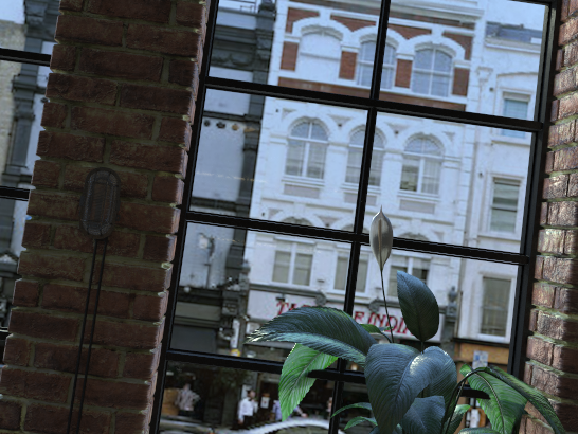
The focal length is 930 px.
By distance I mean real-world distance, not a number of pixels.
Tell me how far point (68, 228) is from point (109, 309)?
0.65 ft

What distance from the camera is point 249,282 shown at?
2347 millimetres

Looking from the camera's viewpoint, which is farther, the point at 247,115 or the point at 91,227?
the point at 247,115

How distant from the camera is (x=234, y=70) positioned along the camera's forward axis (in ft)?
7.71

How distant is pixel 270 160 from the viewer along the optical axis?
7.72 feet

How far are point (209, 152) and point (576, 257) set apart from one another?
0.91 meters

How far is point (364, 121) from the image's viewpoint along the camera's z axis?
2373 millimetres

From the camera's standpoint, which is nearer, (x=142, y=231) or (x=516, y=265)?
(x=142, y=231)

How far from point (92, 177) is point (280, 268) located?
0.58 meters

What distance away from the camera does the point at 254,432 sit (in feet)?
7.69

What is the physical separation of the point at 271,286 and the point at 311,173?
30 cm

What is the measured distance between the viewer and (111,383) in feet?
6.67

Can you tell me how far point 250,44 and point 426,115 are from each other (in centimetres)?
49

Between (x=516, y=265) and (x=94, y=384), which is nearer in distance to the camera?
(x=94, y=384)

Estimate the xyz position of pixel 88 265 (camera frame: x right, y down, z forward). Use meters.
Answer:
(-0.44, 0.10, 2.05)

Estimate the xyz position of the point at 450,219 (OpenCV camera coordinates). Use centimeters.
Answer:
(41, 1, 238)

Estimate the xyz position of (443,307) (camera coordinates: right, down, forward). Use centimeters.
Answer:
(39, 23, 238)

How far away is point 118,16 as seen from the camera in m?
2.04

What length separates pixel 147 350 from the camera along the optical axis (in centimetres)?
205

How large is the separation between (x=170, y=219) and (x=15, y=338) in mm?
416

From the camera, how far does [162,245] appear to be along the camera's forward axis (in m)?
2.04
